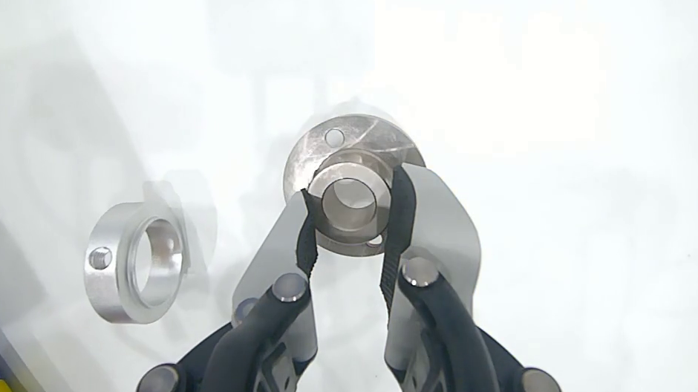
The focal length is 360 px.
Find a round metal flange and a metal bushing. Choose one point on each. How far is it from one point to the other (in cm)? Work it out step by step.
Round metal flange: pixel (345, 161), depth ≈ 12.4 cm
Metal bushing: pixel (114, 292), depth ≈ 12.7 cm
Difference across the image ≈ 9.6 cm
Depth difference = 12.7 - 12.4 = 0.3 cm
Total distance = √(difference across the image² + depth difference²) = √(9.6² + 0.3²) = 9.6 cm
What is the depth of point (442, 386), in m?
0.068
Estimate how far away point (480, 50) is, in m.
0.151
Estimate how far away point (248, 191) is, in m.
0.164
